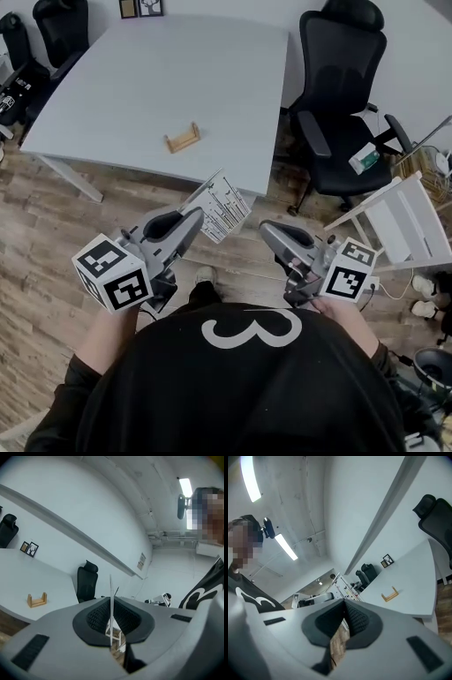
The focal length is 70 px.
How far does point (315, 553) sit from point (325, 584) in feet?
7.948

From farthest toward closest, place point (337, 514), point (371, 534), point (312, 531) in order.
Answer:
point (312, 531)
point (337, 514)
point (371, 534)

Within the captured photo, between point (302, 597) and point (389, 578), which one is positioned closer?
point (302, 597)

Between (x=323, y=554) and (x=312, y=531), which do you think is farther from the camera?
(x=323, y=554)

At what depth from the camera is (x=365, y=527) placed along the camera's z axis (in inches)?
37.75

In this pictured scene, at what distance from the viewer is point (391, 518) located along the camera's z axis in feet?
2.070

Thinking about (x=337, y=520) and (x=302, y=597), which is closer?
(x=302, y=597)

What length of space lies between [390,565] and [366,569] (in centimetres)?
62.4

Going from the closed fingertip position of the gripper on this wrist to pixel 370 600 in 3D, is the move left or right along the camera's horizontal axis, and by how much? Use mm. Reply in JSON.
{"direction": "right", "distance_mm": 272}

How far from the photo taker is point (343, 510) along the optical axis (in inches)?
42.56

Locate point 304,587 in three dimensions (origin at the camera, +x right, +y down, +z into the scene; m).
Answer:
(-1.768, 0.930, 3.060)

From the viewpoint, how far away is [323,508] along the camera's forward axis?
5.083 feet

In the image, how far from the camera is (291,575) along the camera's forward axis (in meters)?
3.109

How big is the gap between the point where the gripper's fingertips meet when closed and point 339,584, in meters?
0.084

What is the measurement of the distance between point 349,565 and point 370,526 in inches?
63.51

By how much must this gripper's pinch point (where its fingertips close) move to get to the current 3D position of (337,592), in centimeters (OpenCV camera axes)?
(-1.4, 1.9, 8.0)

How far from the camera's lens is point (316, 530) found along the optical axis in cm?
209.9

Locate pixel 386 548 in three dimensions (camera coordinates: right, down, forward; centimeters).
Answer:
(80.8, -35.6, 97.5)

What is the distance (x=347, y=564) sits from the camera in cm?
237.6

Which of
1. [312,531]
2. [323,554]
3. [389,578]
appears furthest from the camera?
[323,554]

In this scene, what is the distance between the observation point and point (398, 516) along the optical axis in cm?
52.7

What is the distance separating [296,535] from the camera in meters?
1.914

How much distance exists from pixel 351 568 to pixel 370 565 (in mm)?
1245

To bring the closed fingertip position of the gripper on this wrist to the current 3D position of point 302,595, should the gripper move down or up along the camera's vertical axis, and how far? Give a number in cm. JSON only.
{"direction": "down", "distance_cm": 5.5}

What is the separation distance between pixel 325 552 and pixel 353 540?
8.082 feet

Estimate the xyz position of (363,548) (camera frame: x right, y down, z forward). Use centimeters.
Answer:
(54.9, -46.7, 143.8)

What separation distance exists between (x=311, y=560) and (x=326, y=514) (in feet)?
8.179
